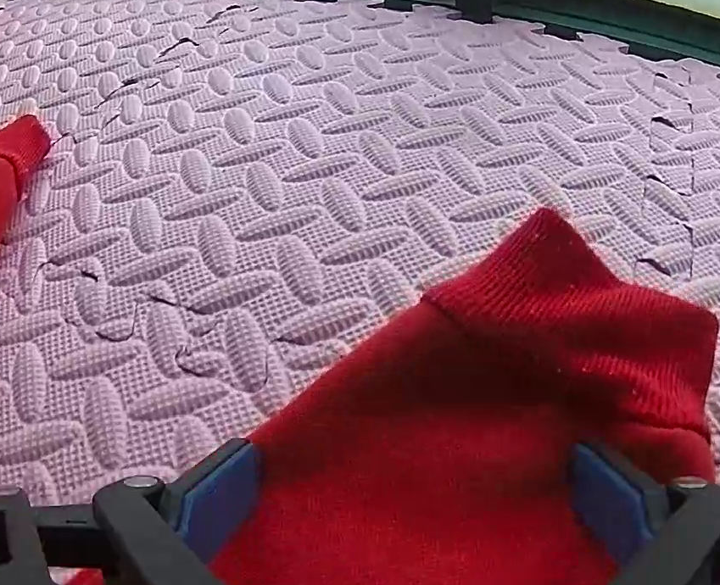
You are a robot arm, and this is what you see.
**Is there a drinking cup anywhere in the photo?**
No, there isn't

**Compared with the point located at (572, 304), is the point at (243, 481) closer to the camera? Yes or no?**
yes

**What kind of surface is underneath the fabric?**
A textured, interlocking foam mat

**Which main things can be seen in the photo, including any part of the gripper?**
Red fabric, textured foam mat, gripper jaws

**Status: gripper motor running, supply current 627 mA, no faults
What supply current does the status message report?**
627 mA

